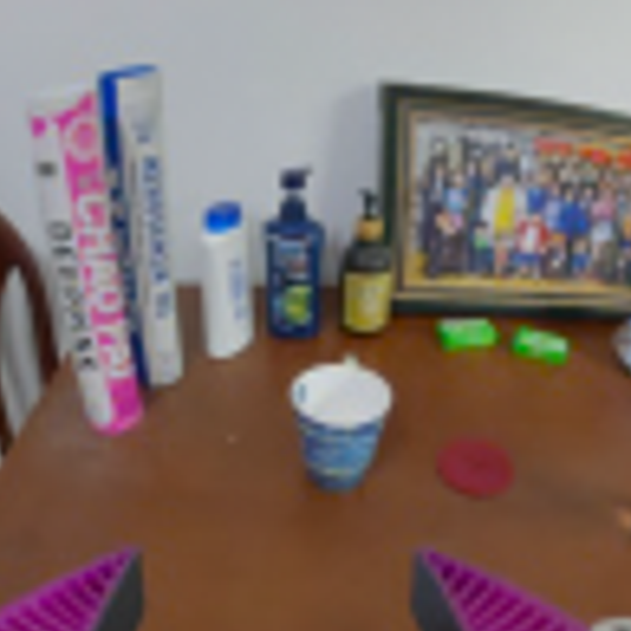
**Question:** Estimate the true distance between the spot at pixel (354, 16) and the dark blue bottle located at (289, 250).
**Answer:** approx. 362 millimeters

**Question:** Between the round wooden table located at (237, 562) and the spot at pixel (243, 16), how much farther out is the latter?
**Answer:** approx. 253 millimeters

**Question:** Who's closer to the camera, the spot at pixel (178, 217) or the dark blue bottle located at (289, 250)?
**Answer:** the dark blue bottle located at (289, 250)

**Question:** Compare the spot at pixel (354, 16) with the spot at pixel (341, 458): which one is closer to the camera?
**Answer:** the spot at pixel (341, 458)

